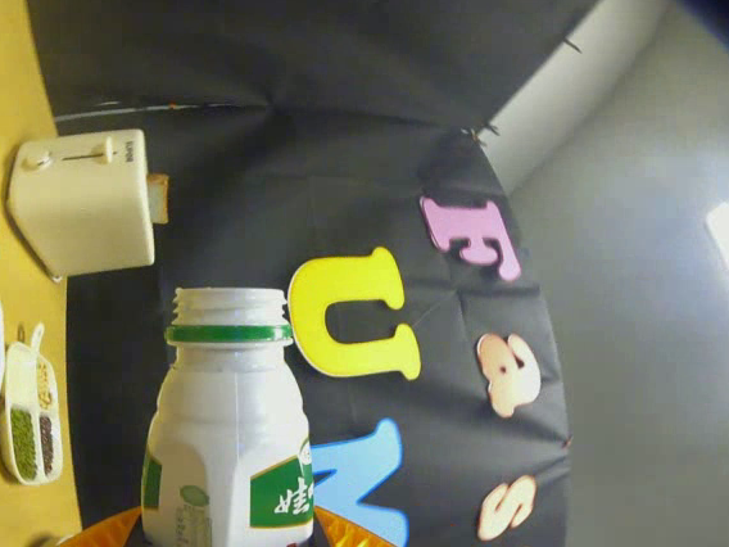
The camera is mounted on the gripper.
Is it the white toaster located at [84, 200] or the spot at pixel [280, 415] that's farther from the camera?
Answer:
the white toaster located at [84, 200]
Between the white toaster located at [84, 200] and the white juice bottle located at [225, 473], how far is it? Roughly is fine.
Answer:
roughly 48cm
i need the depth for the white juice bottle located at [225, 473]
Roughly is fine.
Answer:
roughly 9cm
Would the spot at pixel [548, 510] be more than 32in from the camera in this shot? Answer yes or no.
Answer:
yes
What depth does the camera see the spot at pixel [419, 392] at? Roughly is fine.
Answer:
roughly 97cm
